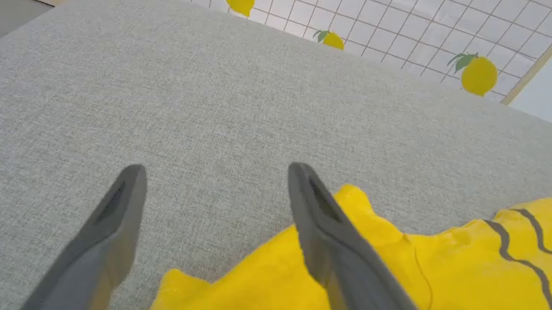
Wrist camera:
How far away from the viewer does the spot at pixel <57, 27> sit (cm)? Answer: Approx. 29.3 centimetres.
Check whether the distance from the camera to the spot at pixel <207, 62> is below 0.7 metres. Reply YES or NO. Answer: YES.
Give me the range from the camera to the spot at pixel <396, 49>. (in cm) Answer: Approx. 92.2 centimetres.
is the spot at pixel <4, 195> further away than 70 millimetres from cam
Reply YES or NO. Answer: YES.
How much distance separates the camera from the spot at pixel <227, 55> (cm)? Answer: Approx. 32.3 centimetres.
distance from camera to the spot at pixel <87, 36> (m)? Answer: Approx. 0.292 metres.
